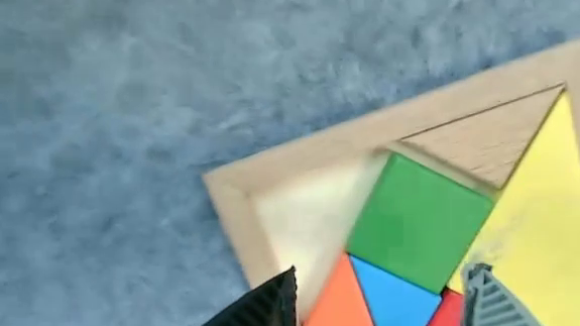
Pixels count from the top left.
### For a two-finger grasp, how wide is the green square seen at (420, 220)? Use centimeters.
Something like 3.4 cm.

